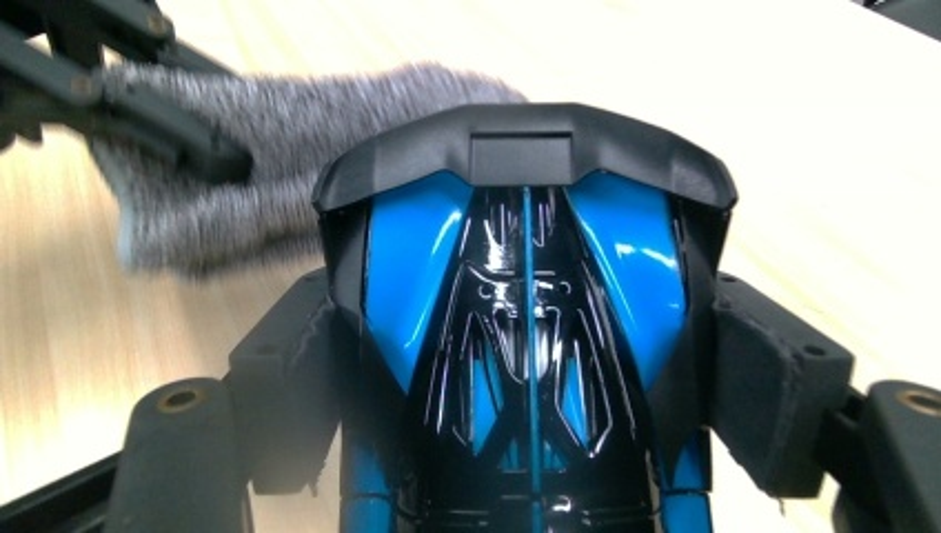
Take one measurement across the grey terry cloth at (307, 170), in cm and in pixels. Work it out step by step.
Actual size: about 5.5 cm
Edges: (307, 81), (307, 254)
Size in pixels = 254 - 81 = 173 px
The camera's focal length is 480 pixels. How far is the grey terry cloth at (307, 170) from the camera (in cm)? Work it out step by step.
Depth = focal length * actual size / size in pixels = 480 * 5.5 / 173 = 15.3 cm
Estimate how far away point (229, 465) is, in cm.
5.0
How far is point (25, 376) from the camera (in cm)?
22.3
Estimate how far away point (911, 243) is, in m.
0.212
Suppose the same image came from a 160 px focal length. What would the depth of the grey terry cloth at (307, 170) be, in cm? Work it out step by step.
Depth = focal length * actual size / size in pixels = 160 * 5.5 / 173 = 5.1 cm
